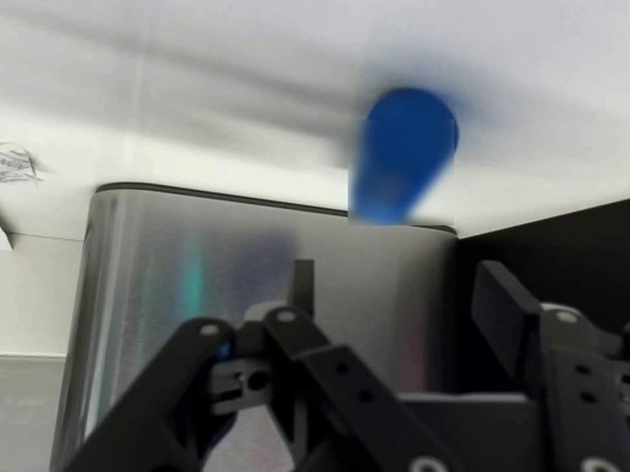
From the viewpoint, the spot at pixel (287, 27) is farther than the spot at pixel (600, 443) by approximately 4.8 centimetres.
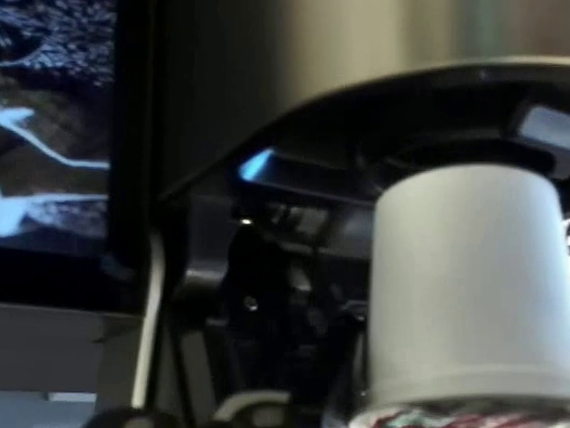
From the viewpoint, the spot at pixel (395, 171) is farther than the spot at pixel (384, 303) by approximately 7.0 centimetres.
